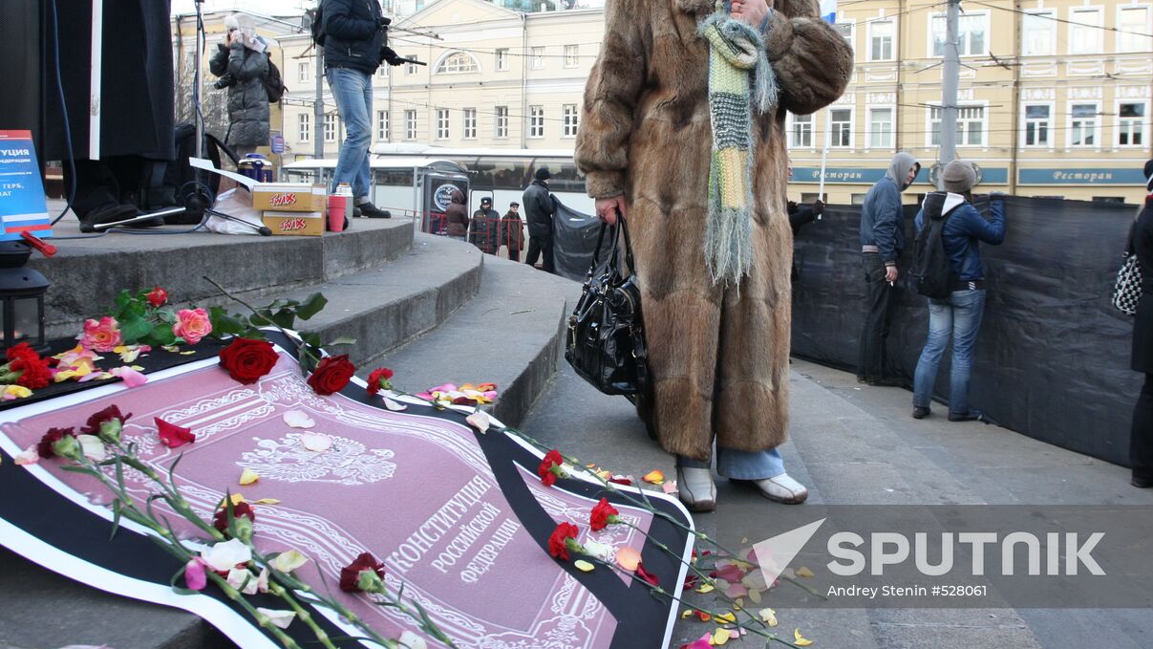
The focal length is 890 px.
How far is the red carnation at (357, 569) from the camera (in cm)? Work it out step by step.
Endpoints: (340, 588), (383, 563)
True span ≈ 8.9 cm
Span in pixels = √((383 − 340)² + (588 − 563)²) = 50 px
Distance = focal length × true span / span in pixels = 890 × 8.9 / 50 = 158.4 cm
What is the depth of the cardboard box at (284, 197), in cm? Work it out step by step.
Endpoints: (251, 196), (326, 197)
True span ≈ 34.2 cm
Span in pixels = √((326 − 251)² + (197 − 196)²) = 75 px
Distance = focal length × true span / span in pixels = 890 × 34.2 / 75 = 405.8 cm
